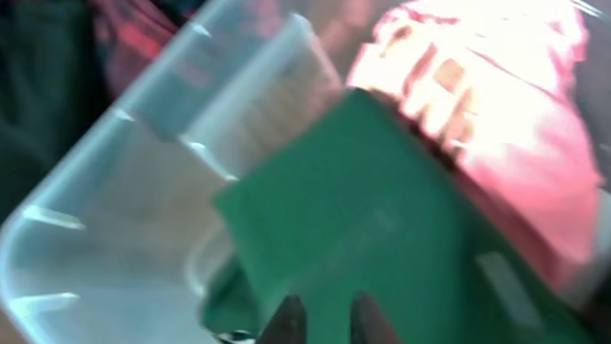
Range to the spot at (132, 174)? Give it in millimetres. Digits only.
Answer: 210
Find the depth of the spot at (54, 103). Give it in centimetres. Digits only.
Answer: 30.3
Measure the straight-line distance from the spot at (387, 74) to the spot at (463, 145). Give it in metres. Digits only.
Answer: 0.062
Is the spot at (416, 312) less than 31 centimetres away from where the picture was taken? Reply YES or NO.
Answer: YES
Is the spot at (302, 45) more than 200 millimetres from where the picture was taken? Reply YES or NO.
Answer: YES
